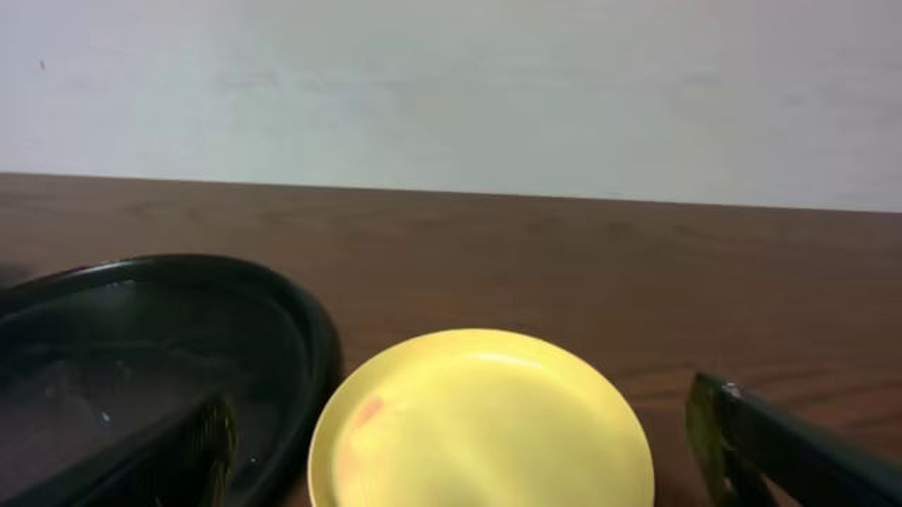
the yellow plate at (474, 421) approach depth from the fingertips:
6 inches.
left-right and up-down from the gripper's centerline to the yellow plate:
Right 1 inch, then down 6 inches.
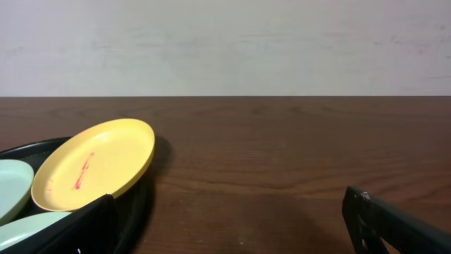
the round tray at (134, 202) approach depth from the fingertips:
6 inches.
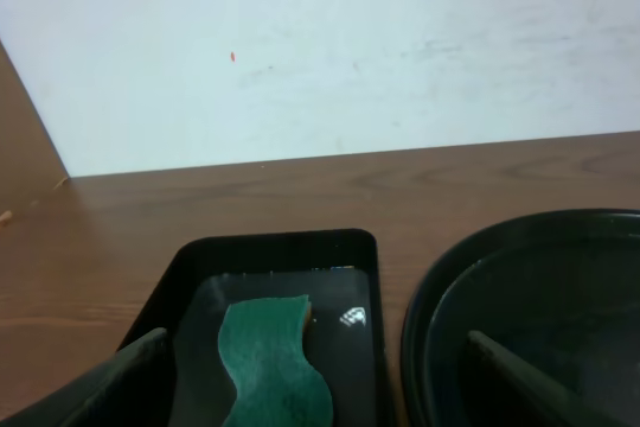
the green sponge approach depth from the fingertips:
4 inches.
